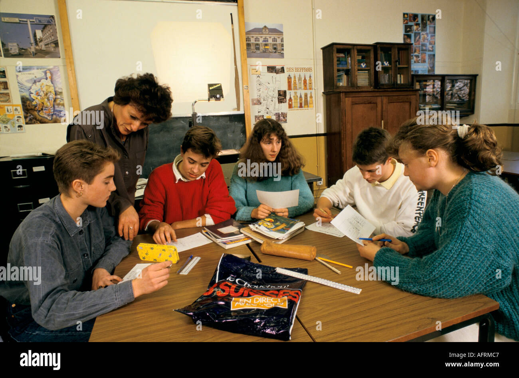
Between the yellow pencil case at x=157, y=253 and the framed display case at x=446, y=92, what's the distance? Use meters. Just the number.
4.60

Which is at less depth: the yellow pencil case at x=157, y=253 or the spot at pixel x=212, y=183?
yellow pencil case at x=157, y=253

The handwritten note at x=353, y=225 and the white plastic ruler at x=319, y=280: which is further from the camera?
handwritten note

The framed display case at x=446, y=92: less than 6 meters from camera?
Yes.

How far from the camera would you say the pencil at x=335, y=263 is? Use meters. Just the number.
1.36

Give the depth of the spot at pixel x=319, y=1 relative to the camera. Use meters. Just the number.
4.11

Give me the range from the camera to the spot at pixel x=412, y=106. Use meters. Just the number.
4.36

